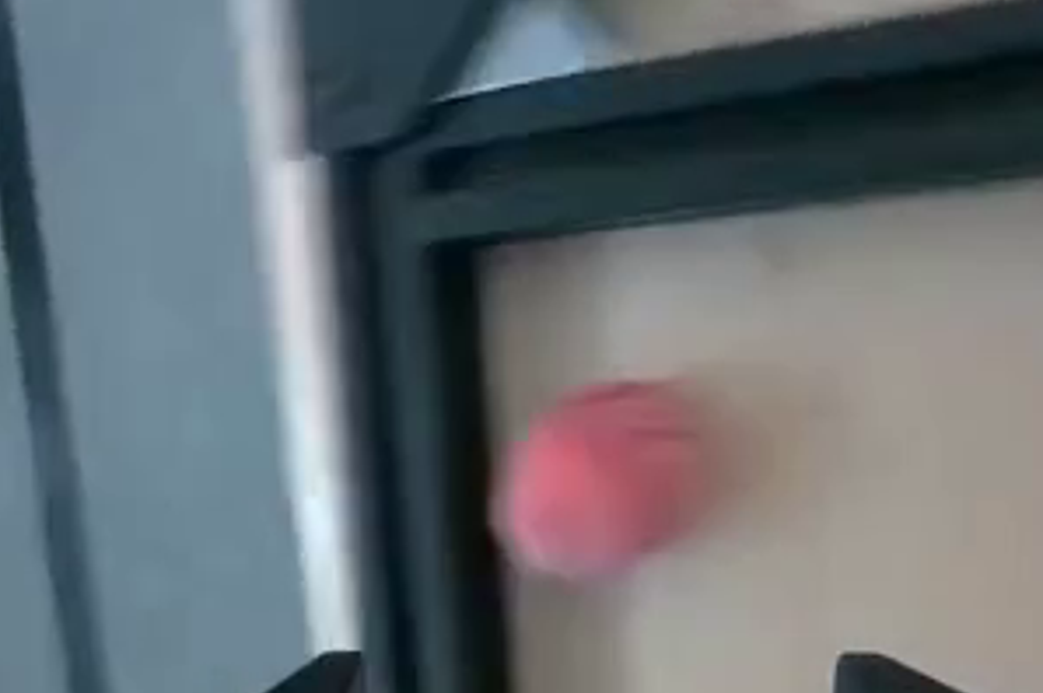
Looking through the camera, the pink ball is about 163 mm away.
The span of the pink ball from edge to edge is 35 mm.
